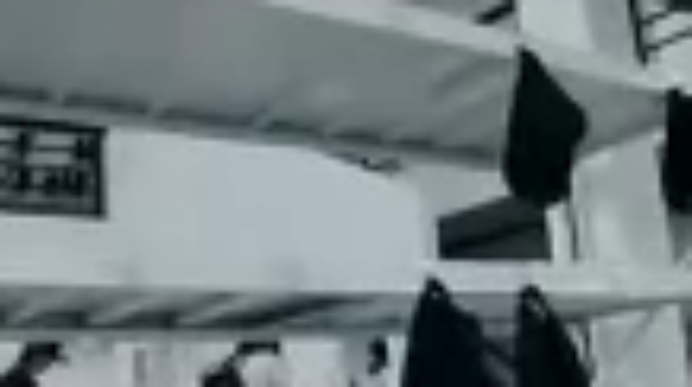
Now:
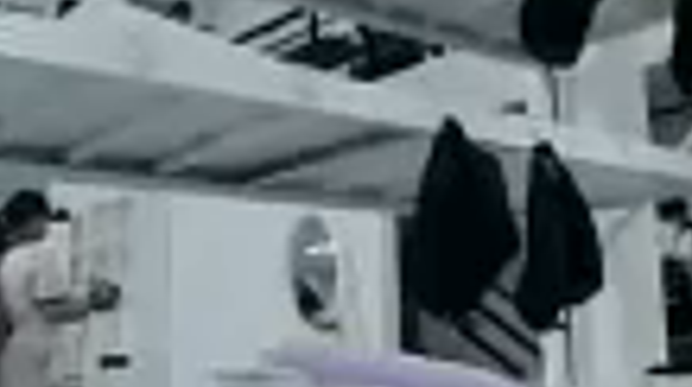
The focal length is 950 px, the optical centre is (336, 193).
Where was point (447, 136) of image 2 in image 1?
[429, 300]
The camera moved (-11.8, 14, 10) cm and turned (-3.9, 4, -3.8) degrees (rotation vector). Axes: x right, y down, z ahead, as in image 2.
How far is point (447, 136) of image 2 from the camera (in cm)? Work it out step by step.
In image 1: (429, 300)
Lens distortion: small
Corrected for the turn = (429, 300) rotated by (3.9, -4, 3.8) degrees = (357, 238)
Parallax in y = 238 - 136 = 102 px
Pixels from centre = 238 - 193 = 45 px
Depth = (focal length × move down - pixels from centre × move ahead) / parallax = (950 × 14 - 45 × 10) / 102 = (13300 - 450) / 102 = 12850 / 102 = 126.0 cm
